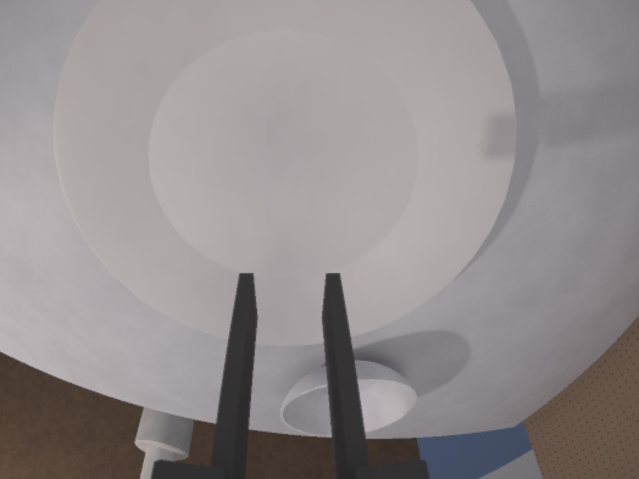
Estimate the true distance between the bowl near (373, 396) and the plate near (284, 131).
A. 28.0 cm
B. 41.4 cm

A

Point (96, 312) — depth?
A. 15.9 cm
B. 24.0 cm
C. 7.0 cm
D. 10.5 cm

B

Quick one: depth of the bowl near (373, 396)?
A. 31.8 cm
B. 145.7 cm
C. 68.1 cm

A

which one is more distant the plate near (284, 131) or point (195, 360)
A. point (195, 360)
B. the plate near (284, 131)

A

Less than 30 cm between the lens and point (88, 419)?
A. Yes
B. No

B

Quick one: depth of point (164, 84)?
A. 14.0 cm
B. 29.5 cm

A

